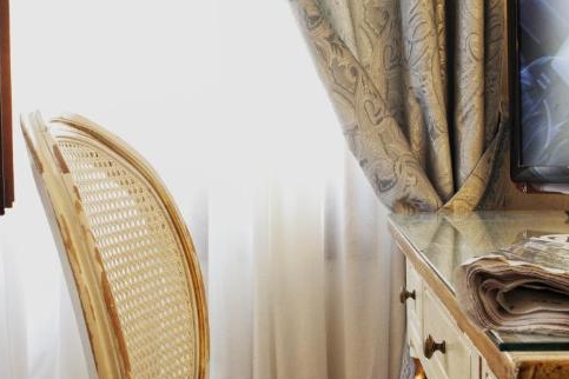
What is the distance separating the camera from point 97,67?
190 cm

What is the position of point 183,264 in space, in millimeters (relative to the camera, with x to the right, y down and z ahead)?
(-141, 104, 1215)

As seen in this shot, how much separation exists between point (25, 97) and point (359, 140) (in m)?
0.75

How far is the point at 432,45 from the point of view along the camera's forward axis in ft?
5.76

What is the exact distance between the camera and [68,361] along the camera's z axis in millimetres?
1897

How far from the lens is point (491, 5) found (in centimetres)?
180

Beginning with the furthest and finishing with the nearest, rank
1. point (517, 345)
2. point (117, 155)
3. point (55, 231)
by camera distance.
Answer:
point (117, 155), point (55, 231), point (517, 345)

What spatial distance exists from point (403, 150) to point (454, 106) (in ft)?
0.48

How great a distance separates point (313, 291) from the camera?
1.88 metres

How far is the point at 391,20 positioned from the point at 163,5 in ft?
1.61

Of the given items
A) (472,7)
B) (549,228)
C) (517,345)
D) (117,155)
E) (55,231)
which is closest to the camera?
(517,345)

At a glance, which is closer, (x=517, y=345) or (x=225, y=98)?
(x=517, y=345)

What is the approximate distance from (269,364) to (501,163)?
2.10ft

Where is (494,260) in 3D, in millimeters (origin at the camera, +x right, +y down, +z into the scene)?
(170, 58, 735)

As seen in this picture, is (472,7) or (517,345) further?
(472,7)

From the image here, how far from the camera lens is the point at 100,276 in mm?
847

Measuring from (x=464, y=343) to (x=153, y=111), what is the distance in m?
1.08

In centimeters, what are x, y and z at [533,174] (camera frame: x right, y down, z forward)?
(46, -3, 166)

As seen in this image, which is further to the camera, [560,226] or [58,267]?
[58,267]

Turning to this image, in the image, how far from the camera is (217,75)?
190 cm

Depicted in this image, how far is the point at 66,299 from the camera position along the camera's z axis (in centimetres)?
189

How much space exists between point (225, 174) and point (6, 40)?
1.72 feet

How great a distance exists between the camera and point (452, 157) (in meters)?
1.82
